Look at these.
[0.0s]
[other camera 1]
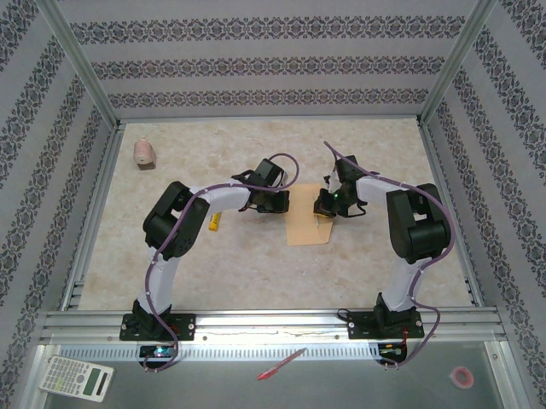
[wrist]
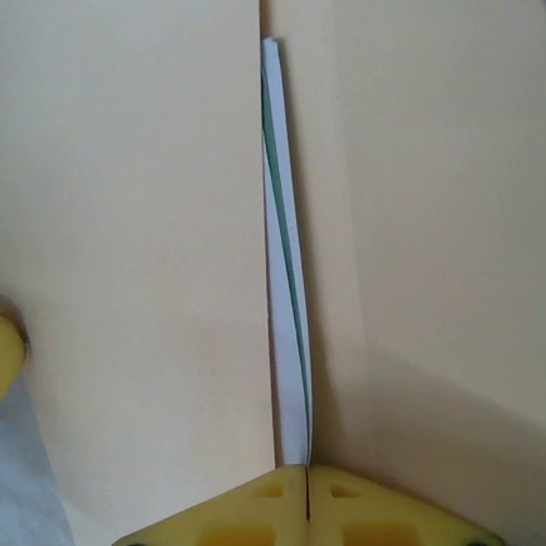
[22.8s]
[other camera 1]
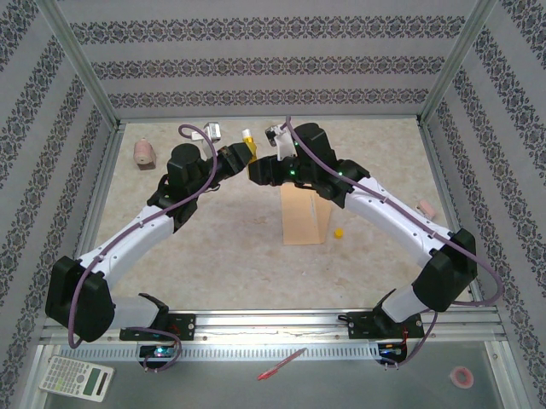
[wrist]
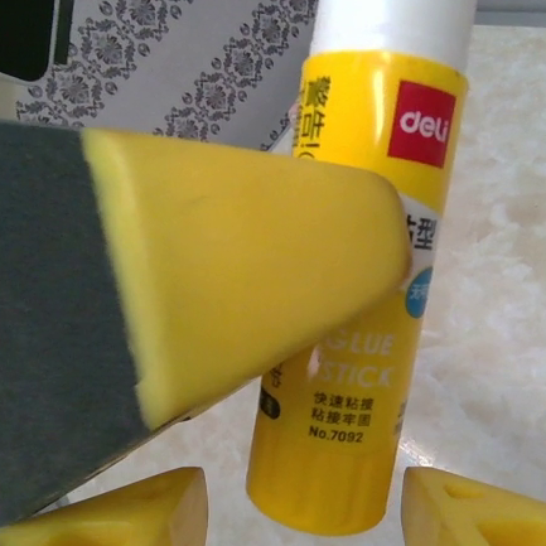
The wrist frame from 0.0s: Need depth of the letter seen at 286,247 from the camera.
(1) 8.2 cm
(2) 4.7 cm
(1)
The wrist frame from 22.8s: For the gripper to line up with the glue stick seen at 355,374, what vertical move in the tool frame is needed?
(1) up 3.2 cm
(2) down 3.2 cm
(1)
